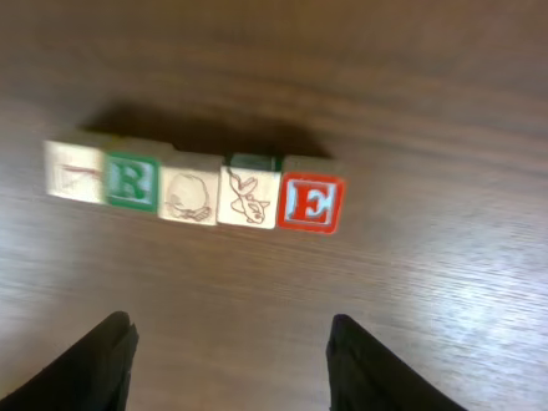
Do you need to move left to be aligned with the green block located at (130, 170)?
yes

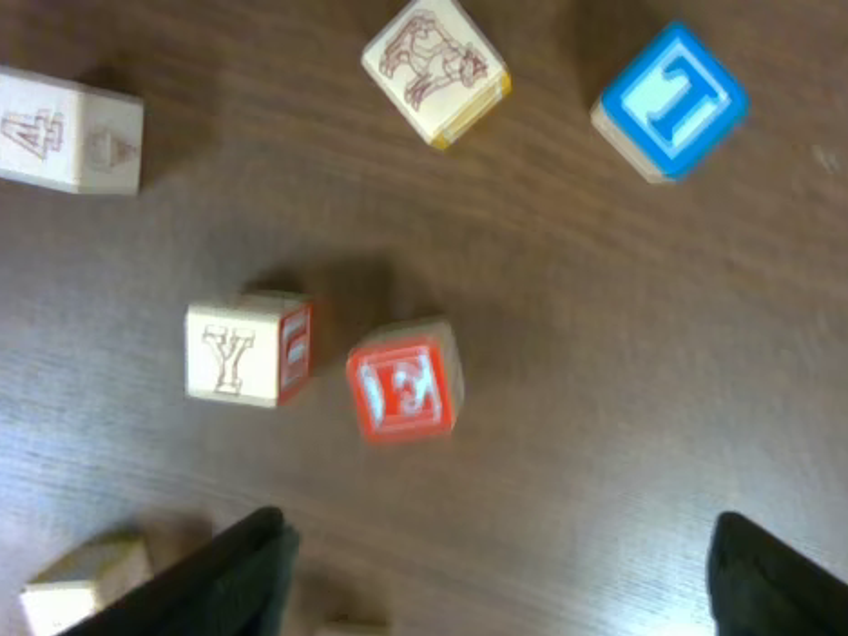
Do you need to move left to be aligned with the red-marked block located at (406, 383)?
yes

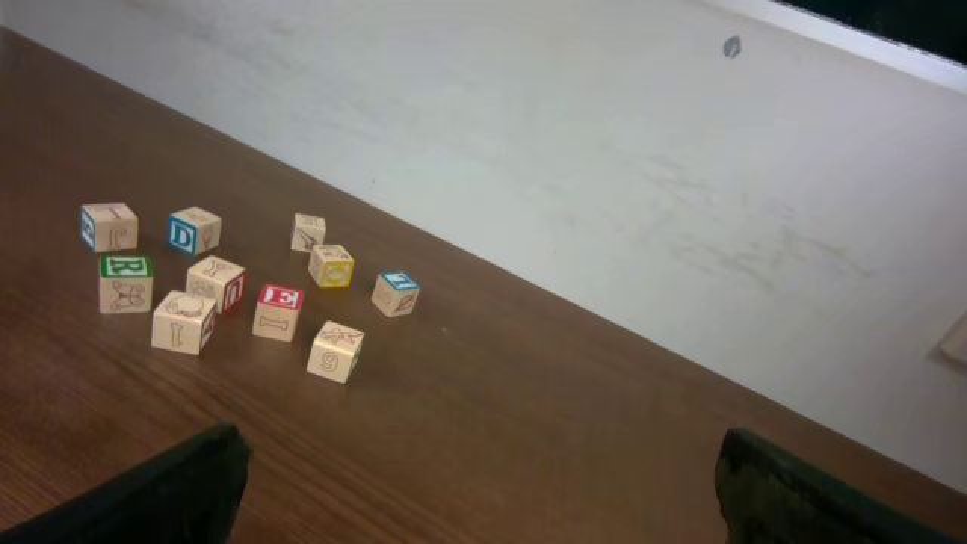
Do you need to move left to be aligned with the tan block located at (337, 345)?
yes

